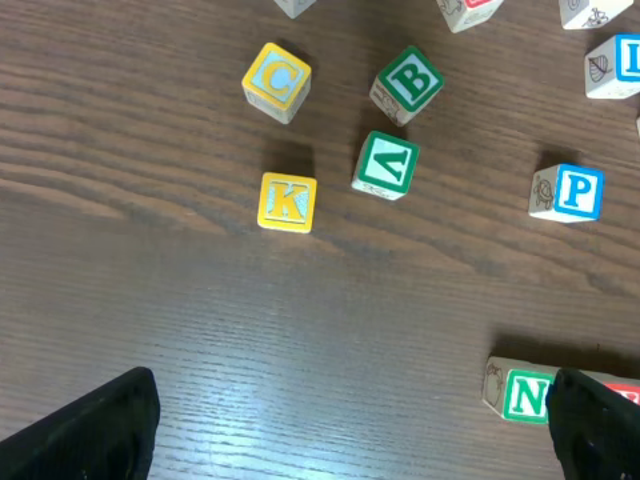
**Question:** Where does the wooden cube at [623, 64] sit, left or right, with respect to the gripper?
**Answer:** Right

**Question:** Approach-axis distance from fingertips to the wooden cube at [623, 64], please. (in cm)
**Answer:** 21.7 cm

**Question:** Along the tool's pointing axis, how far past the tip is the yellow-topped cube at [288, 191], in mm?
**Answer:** 158 mm

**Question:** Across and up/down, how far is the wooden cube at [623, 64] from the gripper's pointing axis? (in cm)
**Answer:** Right by 17.0 cm and up by 5.3 cm

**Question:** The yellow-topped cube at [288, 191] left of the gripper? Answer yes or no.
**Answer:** Yes

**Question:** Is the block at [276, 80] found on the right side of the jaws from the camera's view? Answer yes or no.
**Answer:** No

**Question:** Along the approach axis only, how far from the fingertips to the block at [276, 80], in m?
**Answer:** 0.187 m

